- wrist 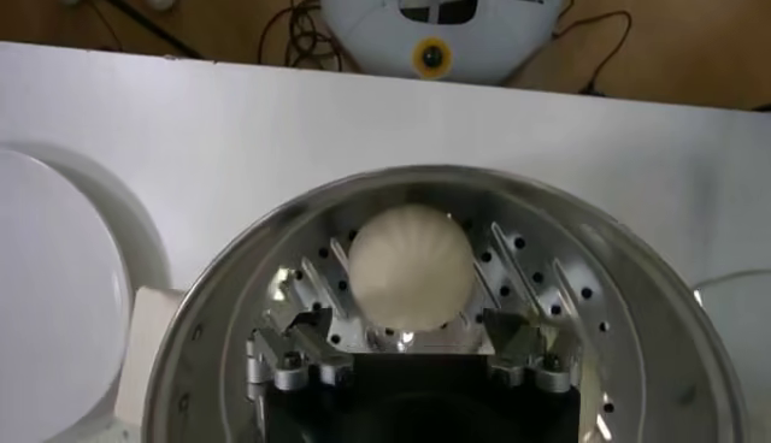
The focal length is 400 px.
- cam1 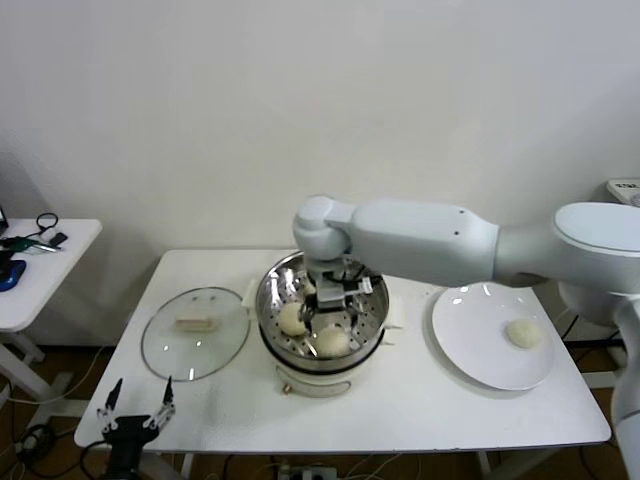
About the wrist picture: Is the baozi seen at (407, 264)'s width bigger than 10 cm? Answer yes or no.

no

